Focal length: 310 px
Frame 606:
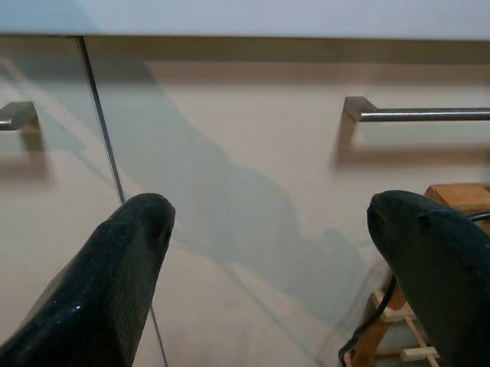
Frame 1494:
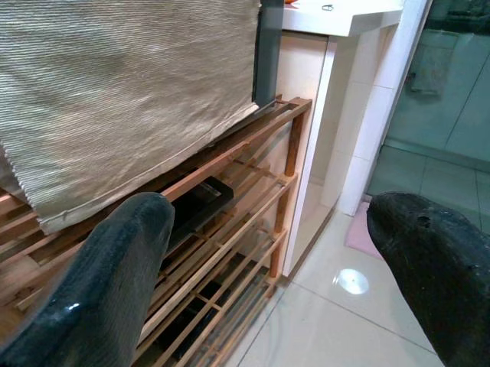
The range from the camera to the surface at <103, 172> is 26 cm.
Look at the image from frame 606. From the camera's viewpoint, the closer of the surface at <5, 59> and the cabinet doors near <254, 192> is the surface at <5, 59>.
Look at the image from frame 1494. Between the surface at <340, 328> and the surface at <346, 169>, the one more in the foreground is the surface at <340, 328>.
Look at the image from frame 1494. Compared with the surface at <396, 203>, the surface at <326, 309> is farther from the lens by 80 cm.
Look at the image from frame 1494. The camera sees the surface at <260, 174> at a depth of 73 cm.
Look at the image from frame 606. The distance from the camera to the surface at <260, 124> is 25 cm.
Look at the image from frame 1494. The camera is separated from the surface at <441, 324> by 7 cm.
